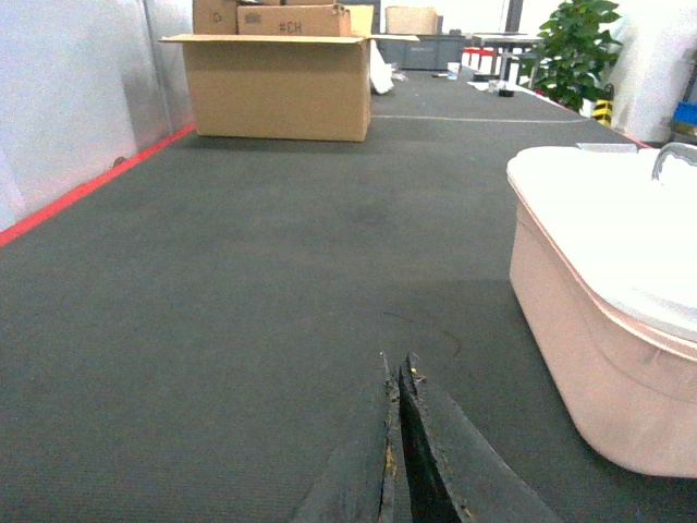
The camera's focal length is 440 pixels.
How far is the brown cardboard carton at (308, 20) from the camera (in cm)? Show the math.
Actual size ≈ 28.1 cm
Edges: (237, 20), (350, 20)
Size in pixels = 350 − 237 = 113 px
Depth = focal length × actual size / size in pixels = 440 × 28.1 / 113 = 109.4 cm
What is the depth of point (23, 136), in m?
0.73
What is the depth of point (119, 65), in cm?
99.5
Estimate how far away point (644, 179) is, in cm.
40.0
